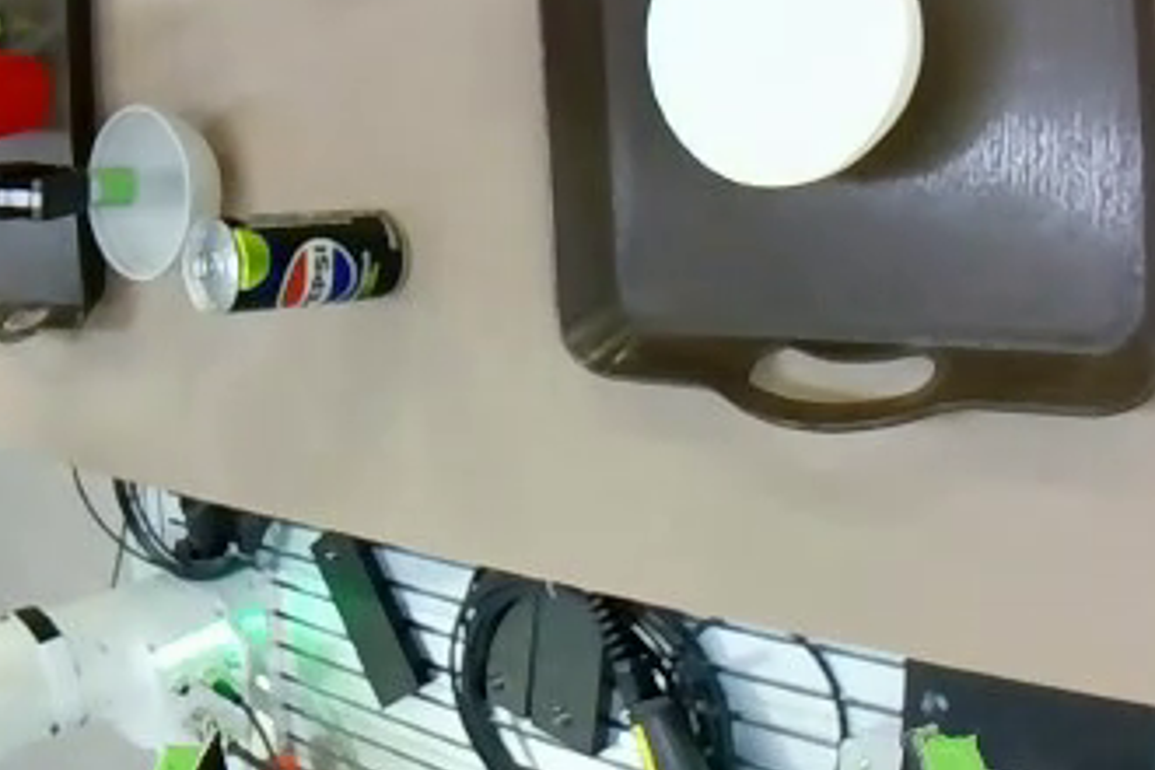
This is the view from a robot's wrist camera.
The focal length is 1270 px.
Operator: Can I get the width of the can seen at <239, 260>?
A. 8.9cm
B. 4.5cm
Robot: B.
